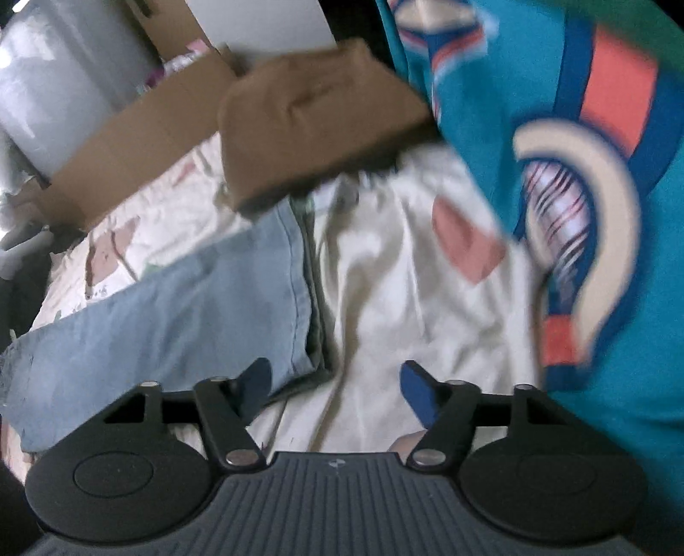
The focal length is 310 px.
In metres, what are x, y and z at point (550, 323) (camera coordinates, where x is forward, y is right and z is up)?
(0.201, 0.164, -0.027)

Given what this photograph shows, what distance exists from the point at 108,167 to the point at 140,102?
257 mm

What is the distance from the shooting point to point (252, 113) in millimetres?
405

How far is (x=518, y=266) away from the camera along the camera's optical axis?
0.777ft

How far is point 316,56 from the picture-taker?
0.451 meters

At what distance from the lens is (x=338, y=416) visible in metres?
0.238

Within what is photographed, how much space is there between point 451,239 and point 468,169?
0.068m

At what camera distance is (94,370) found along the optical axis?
0.375 meters

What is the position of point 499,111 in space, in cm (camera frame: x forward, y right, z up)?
(18.2, 11.8, 12.9)

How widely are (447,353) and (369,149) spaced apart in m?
0.243

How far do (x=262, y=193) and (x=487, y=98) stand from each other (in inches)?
11.21

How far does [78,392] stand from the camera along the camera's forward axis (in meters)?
0.365

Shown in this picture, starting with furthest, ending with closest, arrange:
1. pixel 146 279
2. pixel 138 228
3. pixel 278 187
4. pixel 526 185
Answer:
1. pixel 138 228
2. pixel 146 279
3. pixel 278 187
4. pixel 526 185

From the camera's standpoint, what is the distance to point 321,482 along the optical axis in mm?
50

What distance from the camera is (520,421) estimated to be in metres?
0.064

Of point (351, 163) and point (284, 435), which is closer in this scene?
point (284, 435)

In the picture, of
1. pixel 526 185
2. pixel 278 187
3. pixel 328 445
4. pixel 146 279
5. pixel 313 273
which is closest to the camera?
pixel 526 185

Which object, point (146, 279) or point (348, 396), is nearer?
point (348, 396)

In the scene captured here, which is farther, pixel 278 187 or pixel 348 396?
pixel 278 187

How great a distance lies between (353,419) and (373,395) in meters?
0.025

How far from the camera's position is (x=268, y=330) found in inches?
11.85

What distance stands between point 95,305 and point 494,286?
623mm

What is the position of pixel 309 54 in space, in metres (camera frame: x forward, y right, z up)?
(0.456, -0.051, 0.426)
